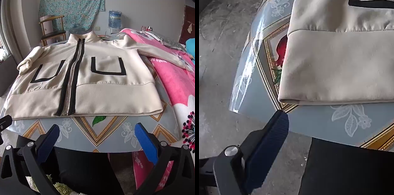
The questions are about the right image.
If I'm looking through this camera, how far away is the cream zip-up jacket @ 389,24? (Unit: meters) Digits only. 0.210
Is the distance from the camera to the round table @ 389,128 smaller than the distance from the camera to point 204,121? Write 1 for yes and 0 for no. 1
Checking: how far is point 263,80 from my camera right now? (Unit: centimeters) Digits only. 25.3
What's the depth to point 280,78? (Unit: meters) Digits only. 0.245
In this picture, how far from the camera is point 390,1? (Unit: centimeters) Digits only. 23.3
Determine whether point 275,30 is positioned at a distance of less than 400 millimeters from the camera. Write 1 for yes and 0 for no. 1
